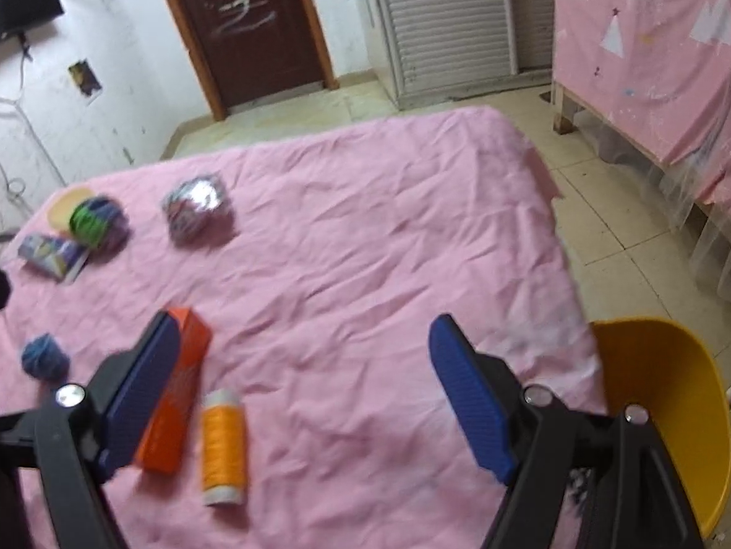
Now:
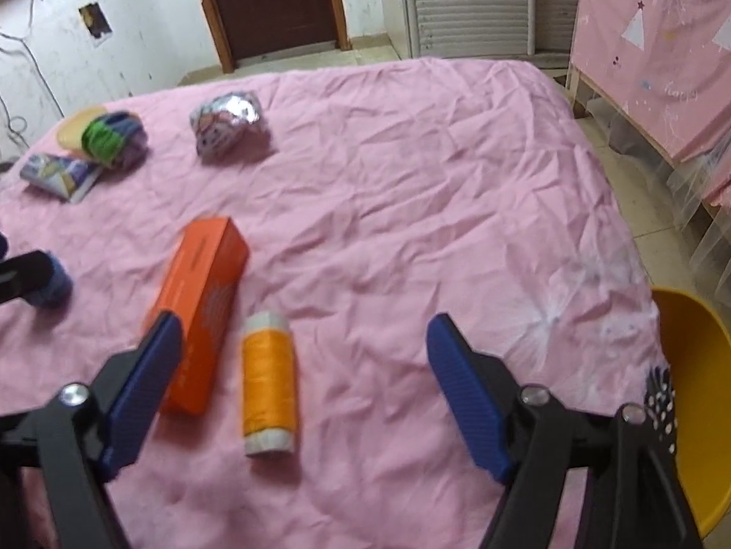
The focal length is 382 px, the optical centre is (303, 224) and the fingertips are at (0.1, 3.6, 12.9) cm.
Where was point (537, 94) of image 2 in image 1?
[486, 149]
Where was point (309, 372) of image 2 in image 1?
[257, 439]
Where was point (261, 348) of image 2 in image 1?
[215, 421]
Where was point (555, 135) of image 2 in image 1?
[497, 195]
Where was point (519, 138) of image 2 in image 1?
[460, 204]
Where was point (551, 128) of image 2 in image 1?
[494, 188]
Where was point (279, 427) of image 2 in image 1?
[228, 485]
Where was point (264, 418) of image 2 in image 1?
[216, 477]
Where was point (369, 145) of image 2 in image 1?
[320, 222]
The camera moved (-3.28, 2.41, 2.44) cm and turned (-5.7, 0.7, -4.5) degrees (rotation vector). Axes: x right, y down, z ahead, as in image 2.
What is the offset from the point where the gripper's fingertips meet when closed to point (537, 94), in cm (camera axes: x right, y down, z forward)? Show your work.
In image 1: (486, 149)
Lens distortion: too large to triangulate
Estimated depth ≈ 22.8 cm
Right of the camera ≈ 17.0 cm
Down from the camera ≈ -9.4 cm
From the fingertips = (right, down, depth) - fingertips = (17.0, -9.4, 22.8) - (0.1, 3.6, 12.9) = (16.9, -13.0, 9.9) cm
Would closing now pinch that exact spot? no
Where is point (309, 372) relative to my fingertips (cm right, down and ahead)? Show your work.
In image 1: (257, 439)
Lens distortion: too large to triangulate
Estimated depth ≈ 13.8 cm
Right of the camera ≈ 0.2 cm
Down from the camera ≈ 5.7 cm
From the fingertips = (right, down, depth) - fingertips = (0.2, 5.7, 13.8) - (0.1, 3.6, 12.9) = (0.1, 2.1, 0.9) cm
Would closing now pinch that exact spot? no
